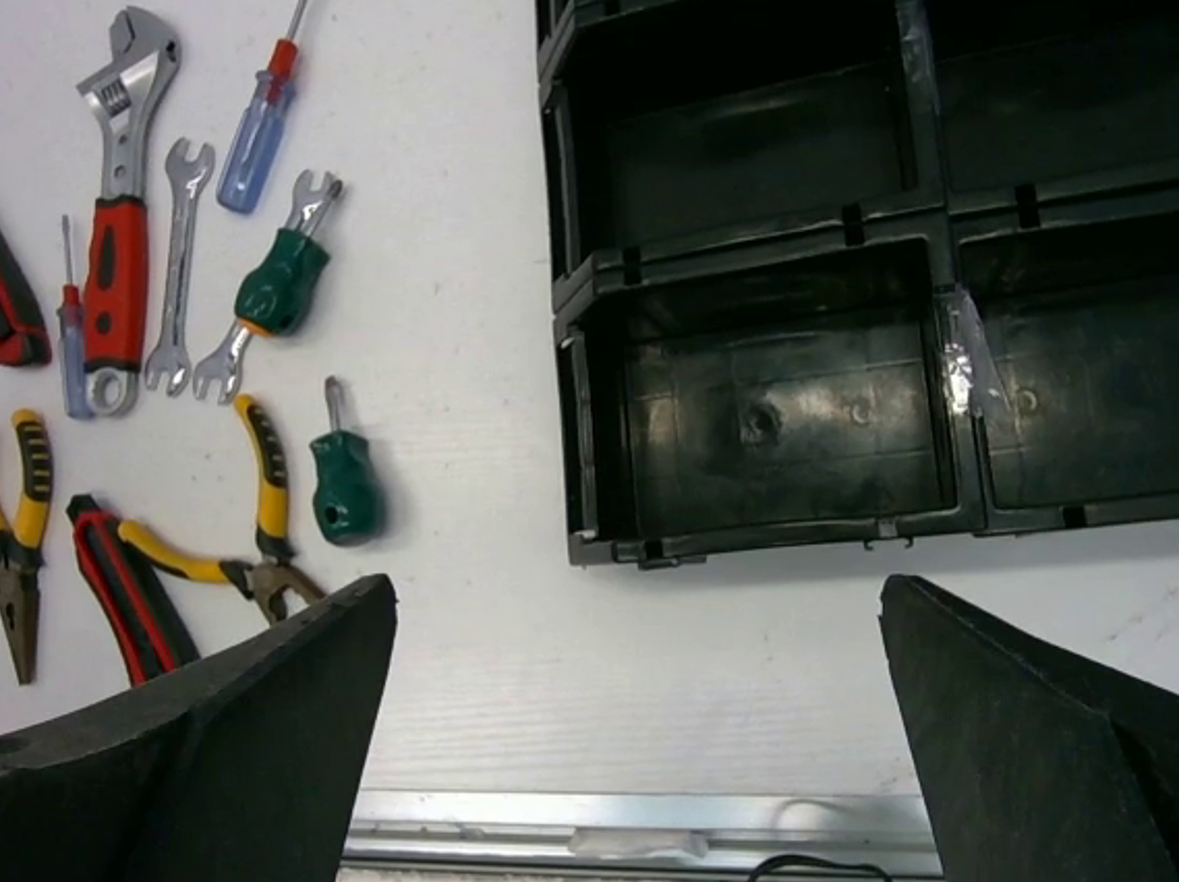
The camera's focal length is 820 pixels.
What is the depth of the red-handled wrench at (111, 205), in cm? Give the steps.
True size ≈ 24.3 cm
Endpoints: (87, 400), (136, 8)
Apparent size = √((136 − 87)² + (400 − 8)²) = 395 px
Depth = focal length × true size / apparent size = 820 × 24.3 / 395 = 50.4 cm
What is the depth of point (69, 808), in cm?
6.5
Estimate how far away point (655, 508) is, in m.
0.397
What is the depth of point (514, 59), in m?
0.444
